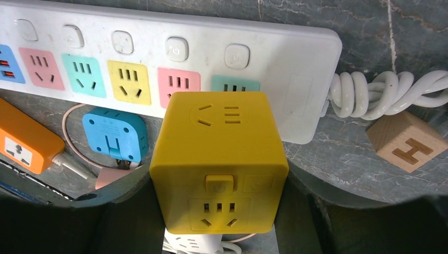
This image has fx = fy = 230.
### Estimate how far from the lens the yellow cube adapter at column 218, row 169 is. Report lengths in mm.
93 mm

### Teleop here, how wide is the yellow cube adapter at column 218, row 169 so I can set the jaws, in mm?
56 mm

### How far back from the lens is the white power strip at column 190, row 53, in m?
0.154 m

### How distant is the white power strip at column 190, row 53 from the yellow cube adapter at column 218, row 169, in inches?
3.6 in

